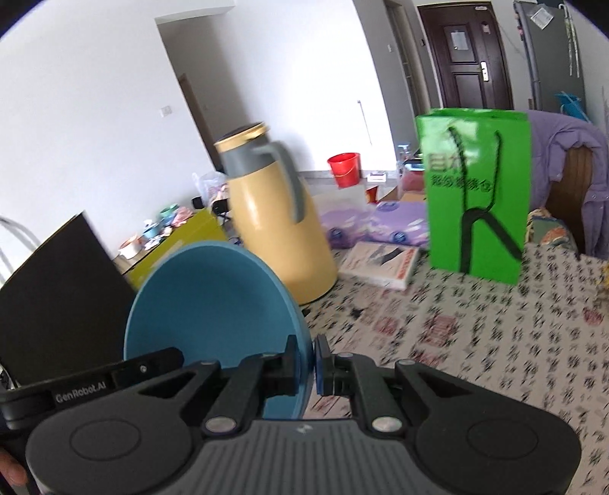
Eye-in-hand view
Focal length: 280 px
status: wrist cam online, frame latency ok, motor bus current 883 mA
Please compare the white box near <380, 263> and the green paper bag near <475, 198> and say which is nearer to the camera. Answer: the green paper bag
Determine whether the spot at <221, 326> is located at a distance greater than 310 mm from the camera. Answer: no
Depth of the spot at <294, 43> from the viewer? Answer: approx. 2163 mm
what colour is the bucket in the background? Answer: Red
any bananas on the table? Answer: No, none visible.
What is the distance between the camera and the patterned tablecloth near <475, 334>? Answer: approx. 356 mm
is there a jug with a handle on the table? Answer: Yes, a jug with a handle is standing on the table.
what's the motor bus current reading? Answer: 883 mA
